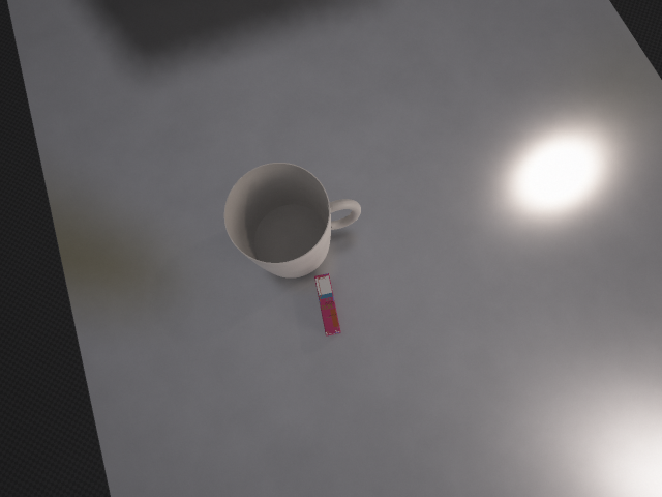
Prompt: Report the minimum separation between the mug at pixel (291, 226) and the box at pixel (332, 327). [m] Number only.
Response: 0.009

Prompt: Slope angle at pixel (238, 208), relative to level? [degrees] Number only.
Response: 89

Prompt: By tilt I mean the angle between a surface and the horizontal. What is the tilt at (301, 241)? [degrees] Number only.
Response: 0

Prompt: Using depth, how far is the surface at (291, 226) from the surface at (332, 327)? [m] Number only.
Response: 0.132

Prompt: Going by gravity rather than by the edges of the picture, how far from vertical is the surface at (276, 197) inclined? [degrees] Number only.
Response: 3

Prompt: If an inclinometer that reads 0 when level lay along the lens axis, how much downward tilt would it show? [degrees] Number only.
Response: 77

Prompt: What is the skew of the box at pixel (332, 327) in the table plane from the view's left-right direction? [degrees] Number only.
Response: 79

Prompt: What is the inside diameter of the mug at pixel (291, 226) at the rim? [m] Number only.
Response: 0.096

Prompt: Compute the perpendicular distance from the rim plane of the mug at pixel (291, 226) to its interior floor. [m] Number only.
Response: 0.104

